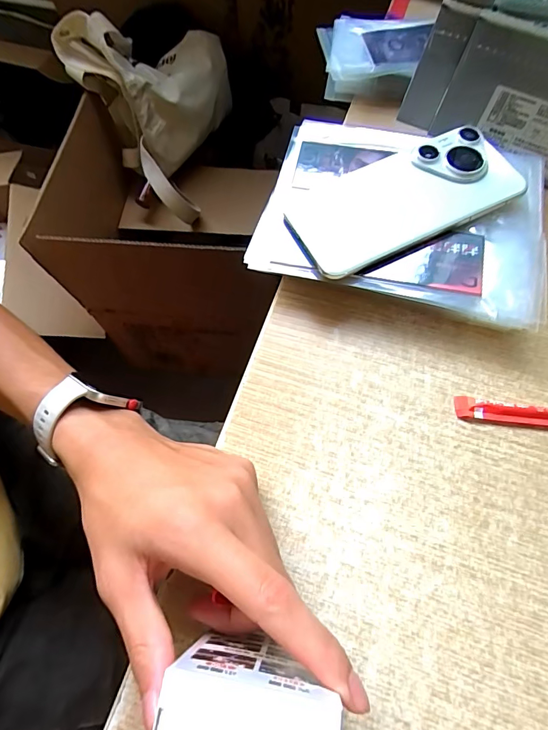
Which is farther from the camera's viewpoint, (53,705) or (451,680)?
(53,705)

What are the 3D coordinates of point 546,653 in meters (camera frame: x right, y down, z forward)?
(0.135, 0.143, 0.204)

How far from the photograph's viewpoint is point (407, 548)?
0.23 metres

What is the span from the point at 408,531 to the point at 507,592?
56mm

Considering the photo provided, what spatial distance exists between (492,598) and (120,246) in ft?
2.19

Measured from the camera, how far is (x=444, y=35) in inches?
11.53

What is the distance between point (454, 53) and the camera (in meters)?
0.30

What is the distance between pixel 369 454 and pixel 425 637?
0.10m

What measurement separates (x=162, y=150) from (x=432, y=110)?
76.2 centimetres

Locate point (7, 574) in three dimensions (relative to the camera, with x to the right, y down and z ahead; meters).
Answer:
(-0.227, 0.178, 0.350)

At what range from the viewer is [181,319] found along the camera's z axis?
846 millimetres

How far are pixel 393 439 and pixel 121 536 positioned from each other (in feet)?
0.52

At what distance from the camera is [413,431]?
252 millimetres

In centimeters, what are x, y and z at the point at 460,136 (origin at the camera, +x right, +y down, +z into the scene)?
(13.0, -15.9, 28.7)

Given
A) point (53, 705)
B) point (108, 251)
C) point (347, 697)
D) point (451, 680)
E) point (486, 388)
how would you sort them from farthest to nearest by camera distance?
point (108, 251)
point (53, 705)
point (486, 388)
point (451, 680)
point (347, 697)

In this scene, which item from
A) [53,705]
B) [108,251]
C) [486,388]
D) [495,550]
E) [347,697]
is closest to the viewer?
[347,697]

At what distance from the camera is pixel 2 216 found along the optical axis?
1.11 metres

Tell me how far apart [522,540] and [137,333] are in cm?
81.3

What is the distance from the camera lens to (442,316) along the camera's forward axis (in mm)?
279

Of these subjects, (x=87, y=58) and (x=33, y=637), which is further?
(x=87, y=58)

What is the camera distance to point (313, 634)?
0.15 meters

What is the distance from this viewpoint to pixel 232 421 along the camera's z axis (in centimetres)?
26.1

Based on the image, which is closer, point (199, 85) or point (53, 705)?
point (53, 705)
